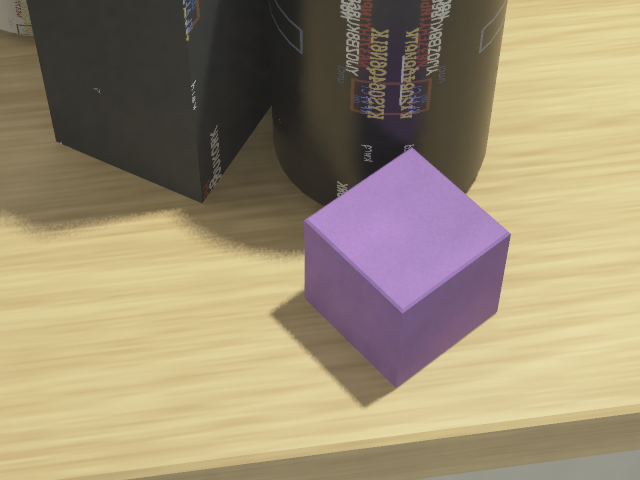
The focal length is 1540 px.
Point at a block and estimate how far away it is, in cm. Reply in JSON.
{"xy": [404, 265], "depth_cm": 46.6}
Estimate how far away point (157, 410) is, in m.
0.49
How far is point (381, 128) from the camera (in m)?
0.49
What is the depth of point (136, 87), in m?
0.50
